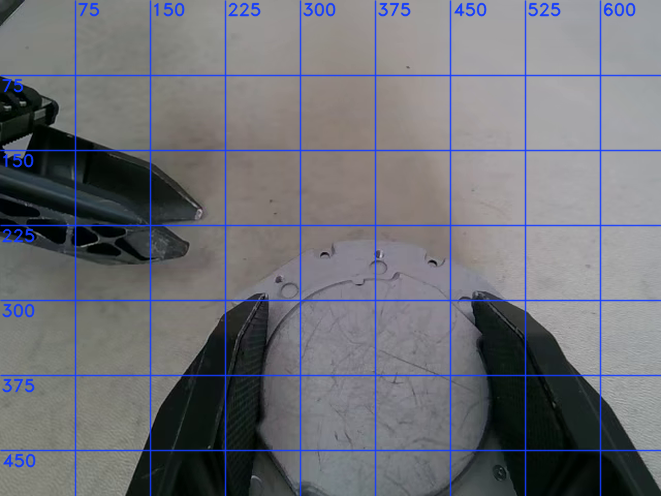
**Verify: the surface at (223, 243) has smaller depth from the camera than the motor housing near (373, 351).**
No

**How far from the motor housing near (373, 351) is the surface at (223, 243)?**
8.8 cm

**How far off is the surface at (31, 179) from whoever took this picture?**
11.7 cm

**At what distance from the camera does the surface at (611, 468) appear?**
5.9 cm

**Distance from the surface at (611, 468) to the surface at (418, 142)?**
15.9 cm

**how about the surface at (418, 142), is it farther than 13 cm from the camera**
Yes

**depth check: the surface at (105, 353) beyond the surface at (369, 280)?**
Yes

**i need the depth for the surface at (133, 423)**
12.0 cm

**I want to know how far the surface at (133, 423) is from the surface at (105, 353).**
2.7 cm

